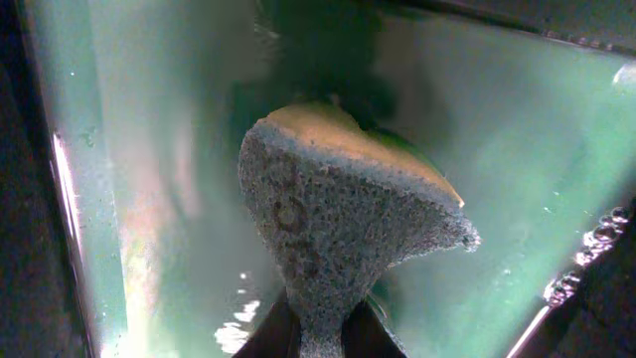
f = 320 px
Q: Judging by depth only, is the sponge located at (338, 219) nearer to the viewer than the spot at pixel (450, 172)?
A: yes
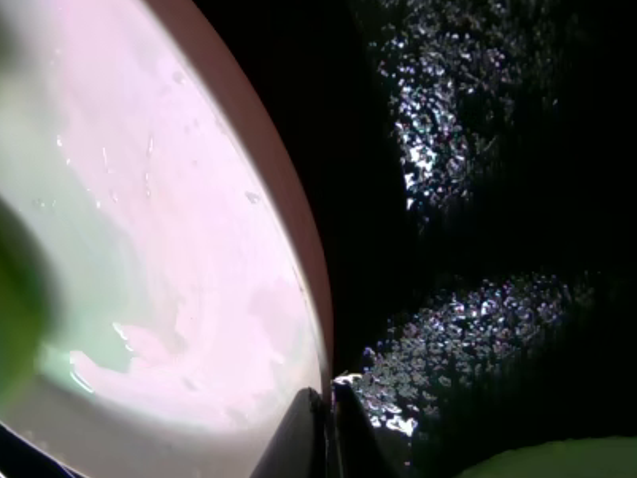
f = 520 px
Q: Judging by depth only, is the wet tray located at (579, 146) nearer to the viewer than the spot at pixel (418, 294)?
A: yes
